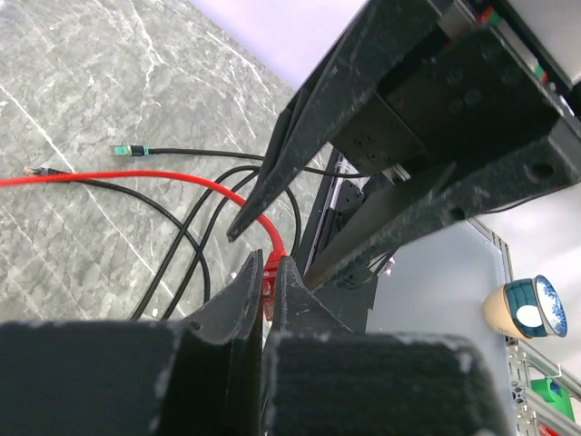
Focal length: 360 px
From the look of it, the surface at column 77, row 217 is 370 millimeters from the camera.
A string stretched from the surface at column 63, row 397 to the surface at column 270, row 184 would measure 120 millimeters.
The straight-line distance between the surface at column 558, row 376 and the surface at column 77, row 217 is 942 millimeters.
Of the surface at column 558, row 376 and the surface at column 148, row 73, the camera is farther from the surface at column 558, row 376.
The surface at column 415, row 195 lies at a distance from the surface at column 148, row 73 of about 488 millimeters.
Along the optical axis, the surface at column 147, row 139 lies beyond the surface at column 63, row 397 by 431 millimeters.
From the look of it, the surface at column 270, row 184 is 146 millimeters from the camera.
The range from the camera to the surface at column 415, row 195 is 149 millimeters.
